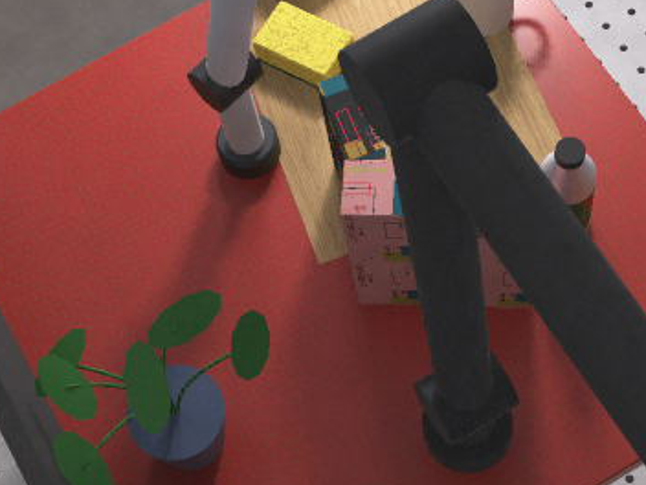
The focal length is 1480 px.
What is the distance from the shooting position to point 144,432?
4.783ft

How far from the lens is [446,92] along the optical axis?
903mm

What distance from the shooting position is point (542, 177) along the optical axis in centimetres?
90.2

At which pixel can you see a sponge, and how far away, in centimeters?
(301, 45), 168.0 centimeters

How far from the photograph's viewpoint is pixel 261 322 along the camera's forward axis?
1.381m

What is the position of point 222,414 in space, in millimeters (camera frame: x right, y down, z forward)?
(-98, 169, 1457)

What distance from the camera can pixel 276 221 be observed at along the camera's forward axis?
1.636 metres

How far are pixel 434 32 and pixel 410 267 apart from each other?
1.973ft

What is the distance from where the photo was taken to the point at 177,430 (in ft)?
4.773

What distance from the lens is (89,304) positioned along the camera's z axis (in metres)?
1.619

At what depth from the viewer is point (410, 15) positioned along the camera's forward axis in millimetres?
918

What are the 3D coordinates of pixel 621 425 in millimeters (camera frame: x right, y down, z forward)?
(177, 109, 880)
